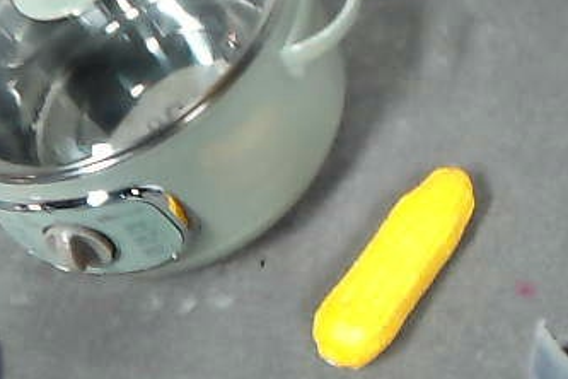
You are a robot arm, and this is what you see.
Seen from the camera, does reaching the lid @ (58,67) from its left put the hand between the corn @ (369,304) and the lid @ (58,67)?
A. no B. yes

A

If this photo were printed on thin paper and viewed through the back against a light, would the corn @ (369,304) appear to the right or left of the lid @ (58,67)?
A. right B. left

B

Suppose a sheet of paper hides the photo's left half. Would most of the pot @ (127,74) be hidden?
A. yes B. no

A

